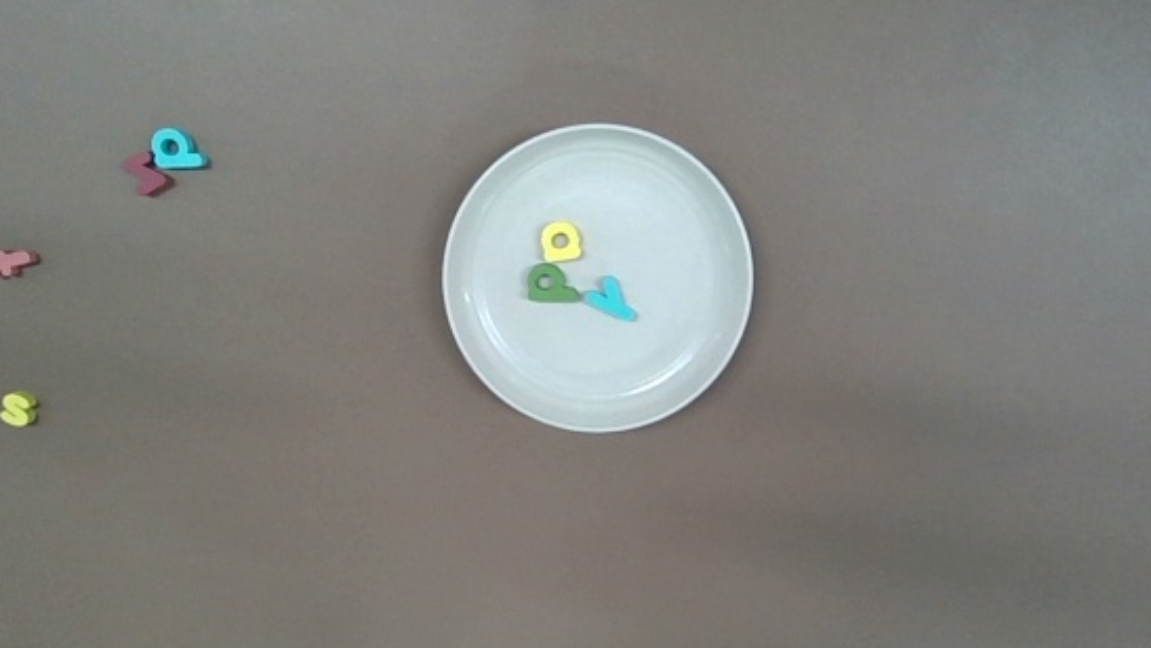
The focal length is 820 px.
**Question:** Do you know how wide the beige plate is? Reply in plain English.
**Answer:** My estimate is 199 mm.

